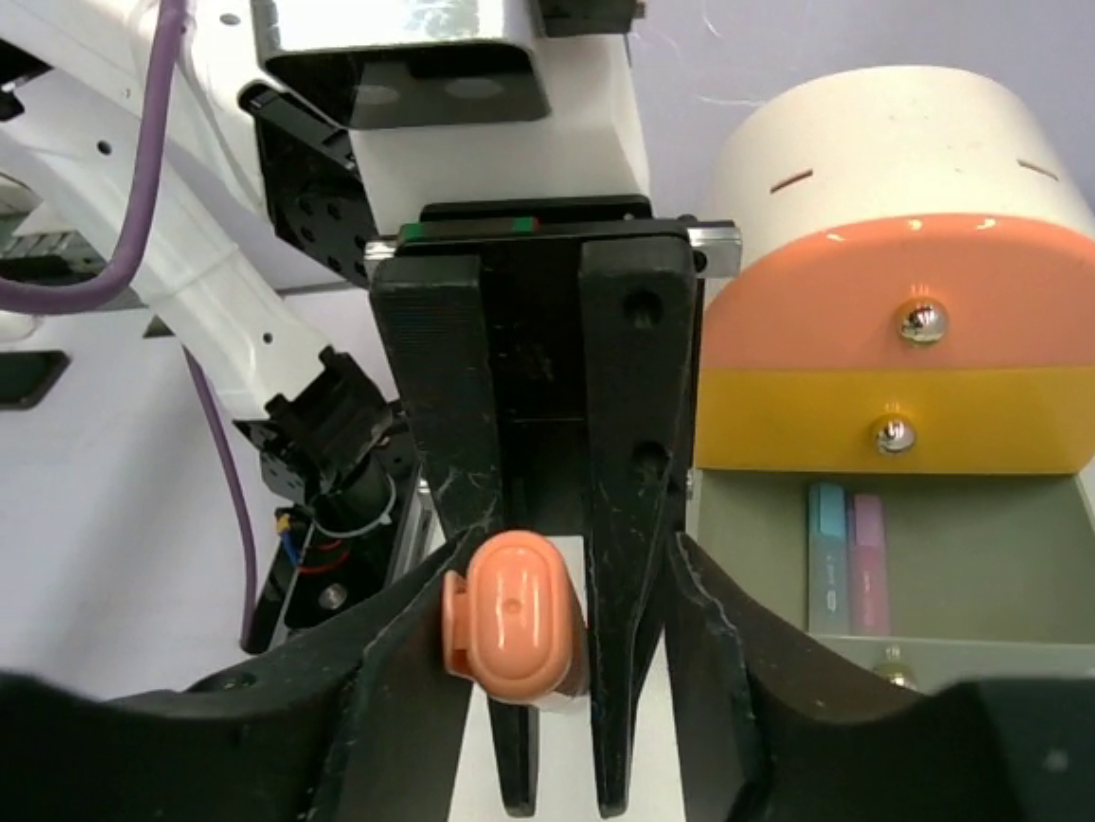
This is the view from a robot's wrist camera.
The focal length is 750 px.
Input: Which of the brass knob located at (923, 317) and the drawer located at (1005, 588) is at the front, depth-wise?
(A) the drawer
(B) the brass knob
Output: B
